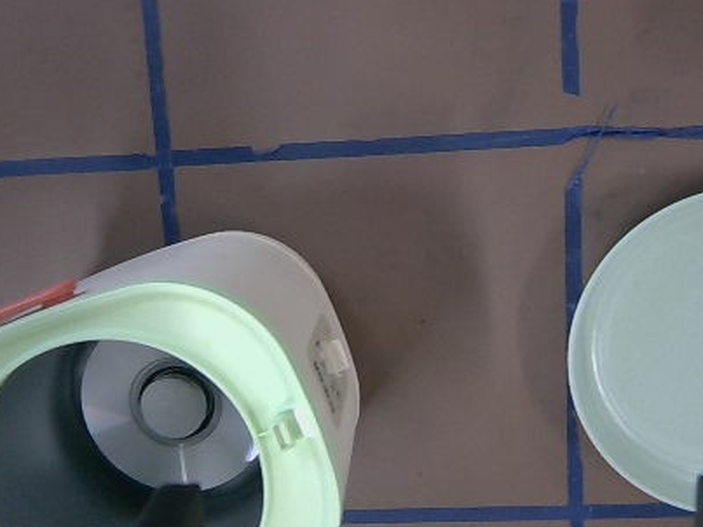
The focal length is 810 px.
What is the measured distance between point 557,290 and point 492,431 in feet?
0.326

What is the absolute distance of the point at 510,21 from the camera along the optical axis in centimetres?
44.6

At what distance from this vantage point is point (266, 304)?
0.365 meters

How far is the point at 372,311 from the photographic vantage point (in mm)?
499

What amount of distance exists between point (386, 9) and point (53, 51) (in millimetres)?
201

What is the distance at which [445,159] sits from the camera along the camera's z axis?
47.0 cm

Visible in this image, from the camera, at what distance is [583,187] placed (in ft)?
1.525

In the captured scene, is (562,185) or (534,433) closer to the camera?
(562,185)

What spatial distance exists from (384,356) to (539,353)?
9.5cm

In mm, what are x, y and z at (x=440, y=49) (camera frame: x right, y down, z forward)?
(51, -123, 455)

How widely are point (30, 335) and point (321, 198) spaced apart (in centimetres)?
19.5

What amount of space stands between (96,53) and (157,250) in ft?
0.404

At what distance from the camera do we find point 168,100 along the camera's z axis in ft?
1.582

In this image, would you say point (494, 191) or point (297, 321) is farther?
point (494, 191)

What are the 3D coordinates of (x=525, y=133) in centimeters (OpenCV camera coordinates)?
(10.2, -7.6, 46.1)

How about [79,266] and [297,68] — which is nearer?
[297,68]

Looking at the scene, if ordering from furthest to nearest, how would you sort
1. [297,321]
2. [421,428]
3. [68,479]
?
[421,428] > [68,479] > [297,321]

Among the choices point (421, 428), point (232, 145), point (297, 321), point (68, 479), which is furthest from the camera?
point (421, 428)

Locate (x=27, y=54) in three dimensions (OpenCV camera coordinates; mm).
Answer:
(-195, -125, 485)

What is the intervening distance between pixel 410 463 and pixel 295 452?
0.621 ft

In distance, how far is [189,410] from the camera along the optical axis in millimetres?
458

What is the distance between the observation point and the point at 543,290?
484mm

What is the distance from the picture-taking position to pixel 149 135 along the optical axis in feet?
1.602
